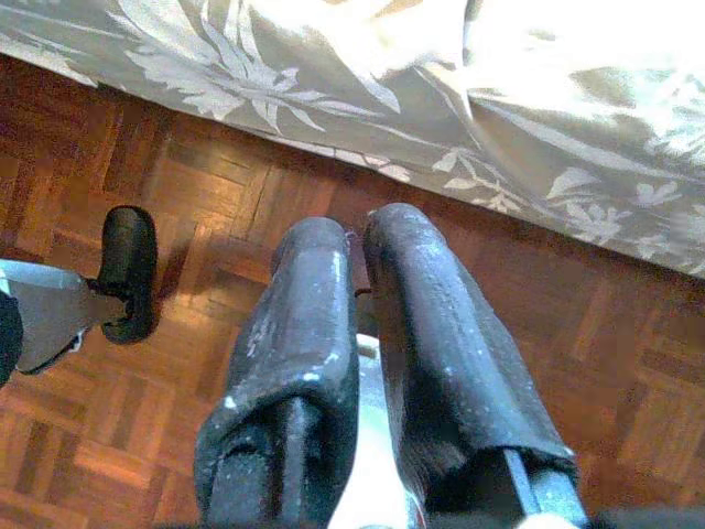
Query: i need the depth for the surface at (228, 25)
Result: 27.9 centimetres
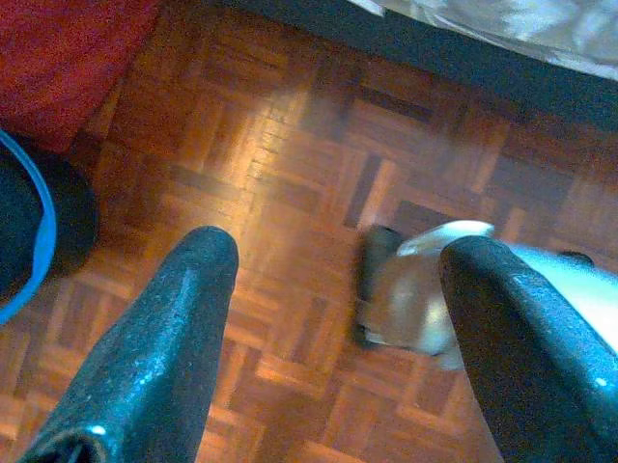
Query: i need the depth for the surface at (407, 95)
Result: 63.2 centimetres
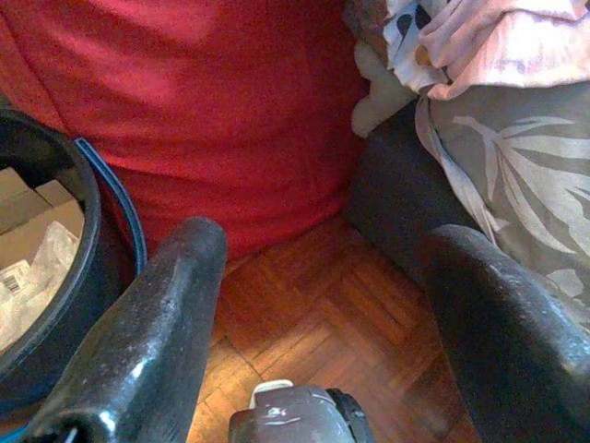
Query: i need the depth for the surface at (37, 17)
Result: 25.7 centimetres
